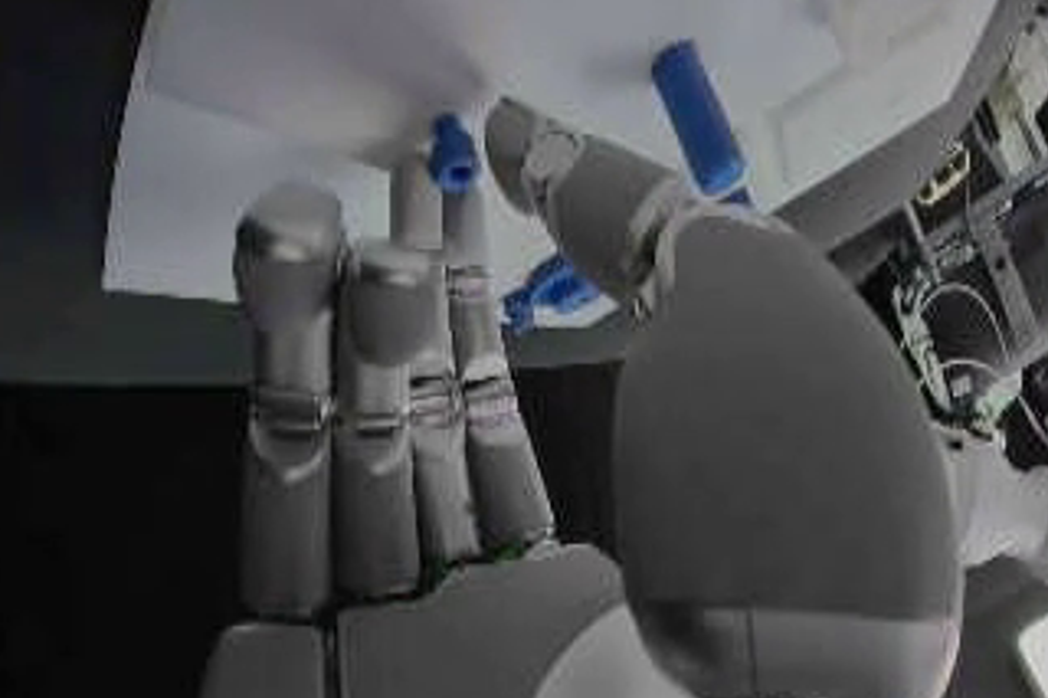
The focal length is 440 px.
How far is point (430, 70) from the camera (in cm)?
10.8
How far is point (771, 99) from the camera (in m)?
0.19
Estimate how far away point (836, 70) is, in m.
0.19
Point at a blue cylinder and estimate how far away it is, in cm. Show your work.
Position in the image: (702, 126)
Opposite edges: (668, 47), (727, 189)
Size in the image = √((727 - 668)² + (189 - 47)²) = 154 px
True size ≈ 4.1 cm
Depth = focal length × true size / size in the image = 440 × 4.1 / 154 = 11.7 cm
